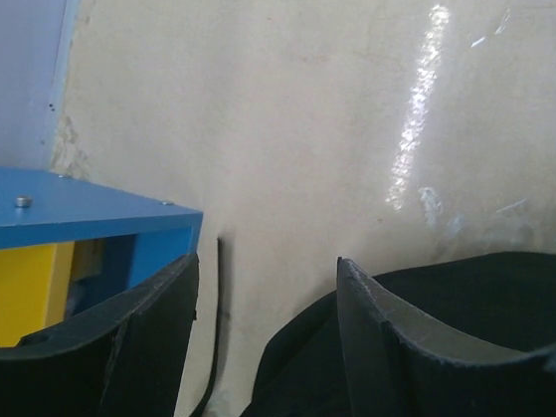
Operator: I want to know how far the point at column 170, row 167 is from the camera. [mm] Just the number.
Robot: 352
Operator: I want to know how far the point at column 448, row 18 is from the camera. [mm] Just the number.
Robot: 264
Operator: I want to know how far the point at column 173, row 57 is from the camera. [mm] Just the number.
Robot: 348
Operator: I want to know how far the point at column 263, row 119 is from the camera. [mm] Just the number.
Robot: 318
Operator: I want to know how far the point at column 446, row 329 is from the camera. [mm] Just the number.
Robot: 82
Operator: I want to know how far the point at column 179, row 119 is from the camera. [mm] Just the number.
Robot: 347
